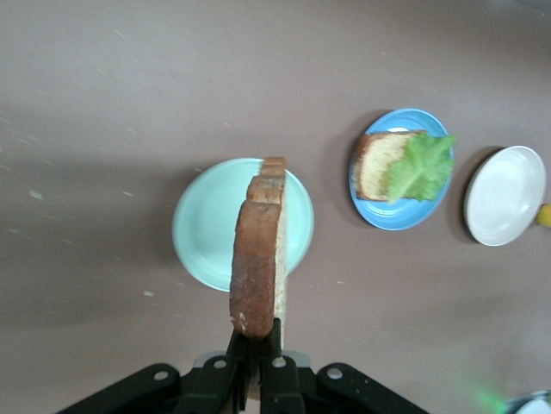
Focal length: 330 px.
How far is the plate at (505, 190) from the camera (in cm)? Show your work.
Actual size ≈ 20.0 cm
Opposite edges: (478, 241), (531, 149)
Apparent size = sqrt((531 - 478)^2 + (241 - 149)^2) = 106 px
Distance from the camera = focal length * actual size / apparent size = 330 * 20.0 / 106 = 62.3 cm
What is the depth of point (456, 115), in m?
0.576
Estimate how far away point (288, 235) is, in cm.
51.1
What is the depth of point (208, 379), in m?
0.105
